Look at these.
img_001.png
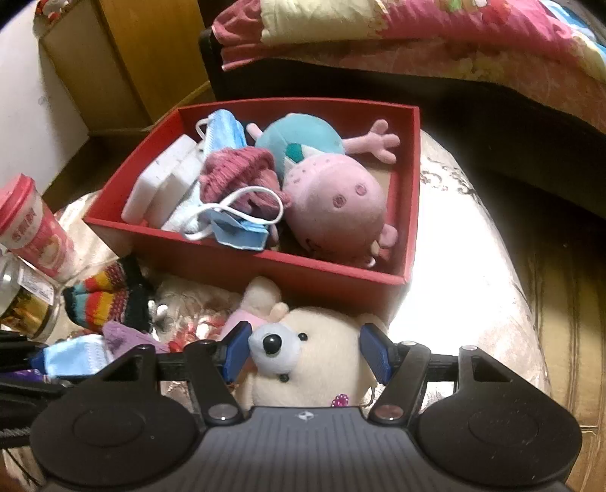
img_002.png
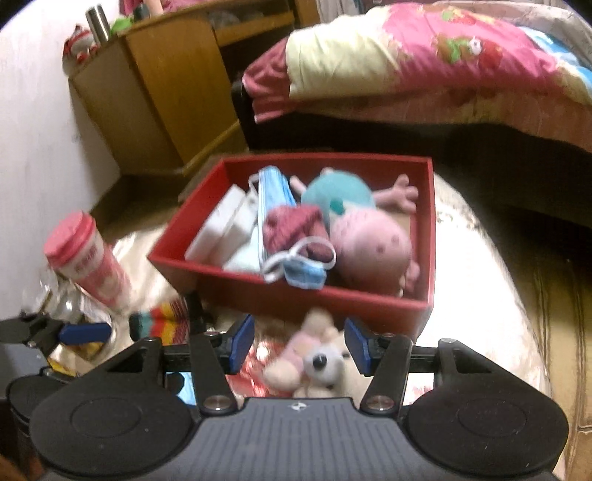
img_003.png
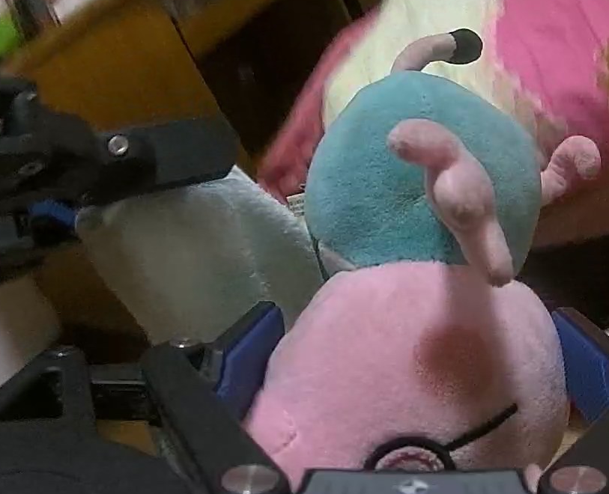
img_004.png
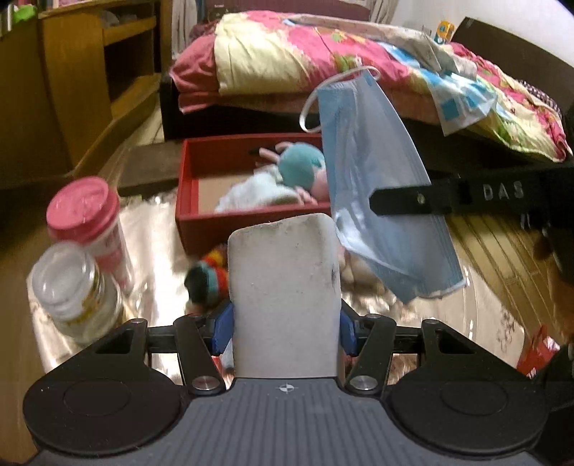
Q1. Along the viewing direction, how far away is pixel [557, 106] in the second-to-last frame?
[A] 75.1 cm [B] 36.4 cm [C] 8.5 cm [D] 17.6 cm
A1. B

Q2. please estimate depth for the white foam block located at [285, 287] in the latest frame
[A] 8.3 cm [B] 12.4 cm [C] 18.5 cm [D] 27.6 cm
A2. B

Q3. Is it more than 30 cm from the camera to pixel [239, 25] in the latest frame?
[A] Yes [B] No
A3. A

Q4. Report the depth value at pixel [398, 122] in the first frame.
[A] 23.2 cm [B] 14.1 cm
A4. A

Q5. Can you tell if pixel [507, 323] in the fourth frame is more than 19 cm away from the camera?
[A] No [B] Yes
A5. B

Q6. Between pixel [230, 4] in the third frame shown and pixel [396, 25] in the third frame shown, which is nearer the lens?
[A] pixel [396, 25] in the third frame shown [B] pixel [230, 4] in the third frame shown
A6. A

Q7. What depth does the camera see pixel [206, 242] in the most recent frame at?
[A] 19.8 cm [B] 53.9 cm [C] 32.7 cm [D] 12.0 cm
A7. C

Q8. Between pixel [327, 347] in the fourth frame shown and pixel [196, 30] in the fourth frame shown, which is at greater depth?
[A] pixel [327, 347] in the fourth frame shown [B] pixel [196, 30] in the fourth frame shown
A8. B

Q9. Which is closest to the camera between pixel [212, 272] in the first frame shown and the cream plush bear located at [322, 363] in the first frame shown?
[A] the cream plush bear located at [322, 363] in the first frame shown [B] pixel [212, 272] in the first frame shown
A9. A

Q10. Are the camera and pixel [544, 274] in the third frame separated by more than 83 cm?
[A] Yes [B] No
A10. B

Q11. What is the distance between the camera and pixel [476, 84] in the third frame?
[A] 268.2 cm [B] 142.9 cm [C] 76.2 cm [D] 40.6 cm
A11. D

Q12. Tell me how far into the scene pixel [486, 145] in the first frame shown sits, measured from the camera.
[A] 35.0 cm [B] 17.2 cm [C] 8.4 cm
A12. A

